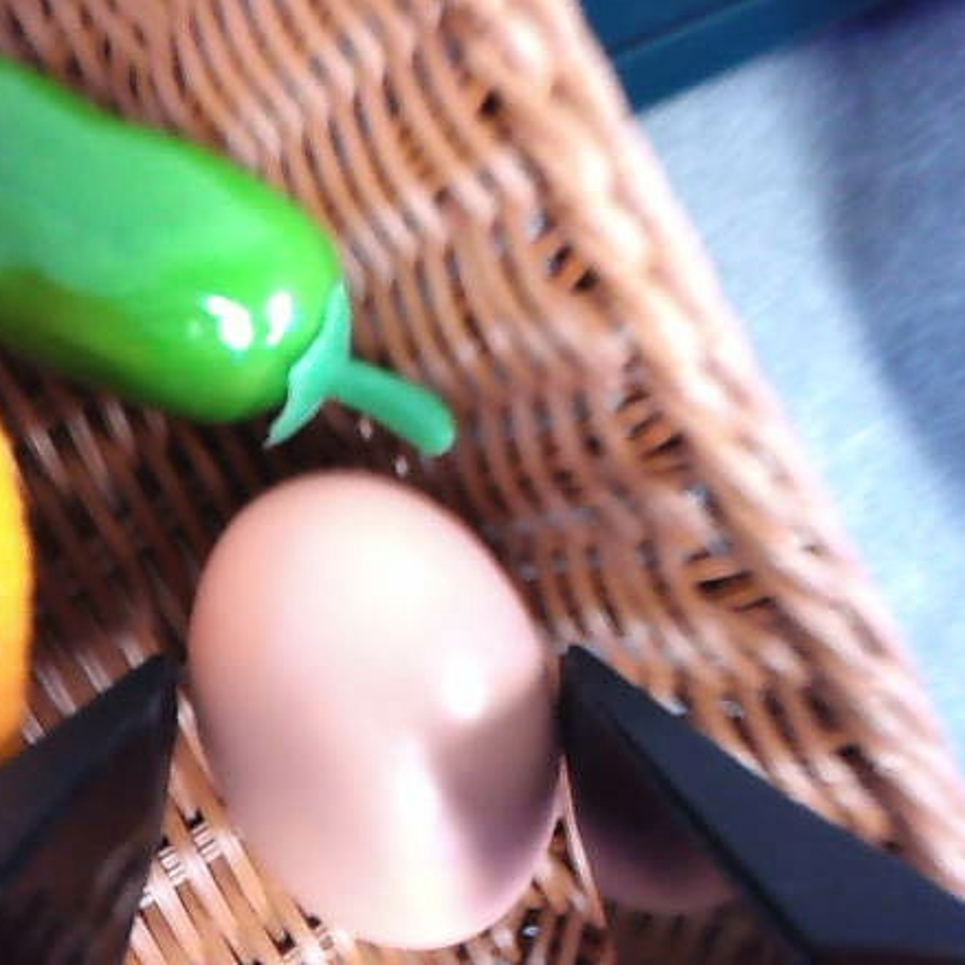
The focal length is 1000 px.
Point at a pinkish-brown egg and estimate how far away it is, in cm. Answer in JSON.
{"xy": [376, 695], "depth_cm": 10.5}
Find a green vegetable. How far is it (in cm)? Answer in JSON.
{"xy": [78, 234], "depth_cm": 11.0}
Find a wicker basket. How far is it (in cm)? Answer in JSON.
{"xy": [394, 62], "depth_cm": 11.7}
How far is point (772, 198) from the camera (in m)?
0.194
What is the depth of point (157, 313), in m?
0.111
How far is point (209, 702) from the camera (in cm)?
11.5
